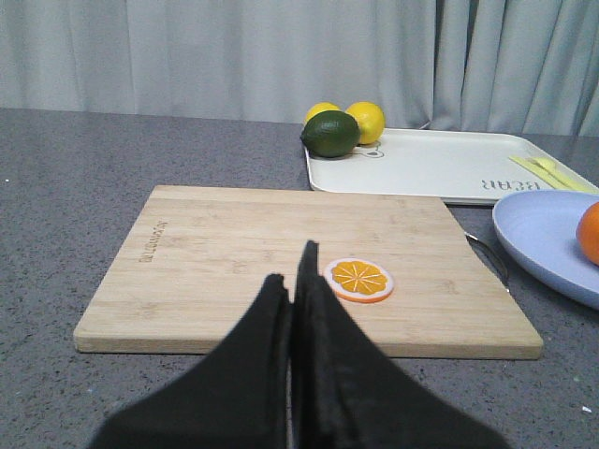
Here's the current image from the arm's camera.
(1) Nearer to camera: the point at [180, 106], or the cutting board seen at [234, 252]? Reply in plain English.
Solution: Of the cutting board seen at [234, 252] and the point at [180, 106], the one nearer the lens is the cutting board seen at [234, 252].
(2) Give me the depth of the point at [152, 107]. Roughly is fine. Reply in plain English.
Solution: The distance from the camera to the point at [152, 107] is 82 centimeters.
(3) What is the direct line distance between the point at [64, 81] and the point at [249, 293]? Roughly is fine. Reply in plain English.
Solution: Between the point at [64, 81] and the point at [249, 293], the distance is 63 centimeters.
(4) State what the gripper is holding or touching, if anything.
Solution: Nothing that can be seen
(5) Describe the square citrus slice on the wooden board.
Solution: The citrus slice on the wooden board is round, not square.
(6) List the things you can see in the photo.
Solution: A wooden board with a citrus slice, a white board or tray, a dark green fruit, yellow fruits, a yellow-green utensil, a light blue plate or bowl with an orange fruit, and a dark gripper are on a speckled grey countertop.
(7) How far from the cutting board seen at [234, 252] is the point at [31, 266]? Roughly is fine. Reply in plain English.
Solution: The Euclidean distance from the point at [31, 266] to the cutting board seen at [234, 252] measures 18 centimeters.
